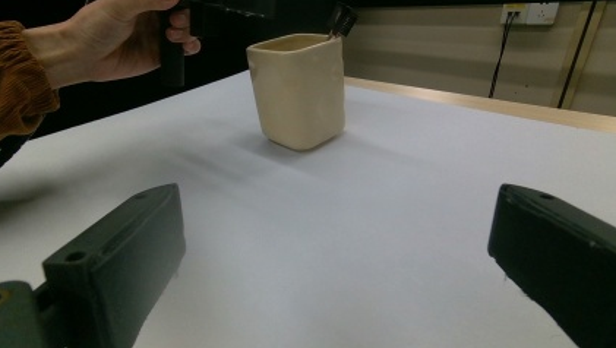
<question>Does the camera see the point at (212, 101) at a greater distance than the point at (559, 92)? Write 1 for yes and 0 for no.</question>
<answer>0</answer>
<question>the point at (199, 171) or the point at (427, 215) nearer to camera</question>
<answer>Of the point at (199, 171) and the point at (427, 215), the lower depth value goes to the point at (427, 215).</answer>
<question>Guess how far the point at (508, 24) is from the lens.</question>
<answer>Along the camera's viewing axis, the point at (508, 24) is 118.7 cm out.</answer>
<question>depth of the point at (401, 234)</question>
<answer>Measured from the camera, the point at (401, 234) is 23.4 cm away.</answer>
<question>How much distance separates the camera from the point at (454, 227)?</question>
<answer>From the viewpoint of this photo, the point at (454, 227) is 23.5 cm away.</answer>
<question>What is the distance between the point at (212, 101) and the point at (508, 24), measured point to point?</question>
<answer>Taking depth into account, the point at (212, 101) and the point at (508, 24) are 119.9 cm apart.</answer>
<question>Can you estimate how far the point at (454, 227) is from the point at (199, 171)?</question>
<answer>From the point at (199, 171) to the point at (454, 227) it is 25.7 cm.</answer>
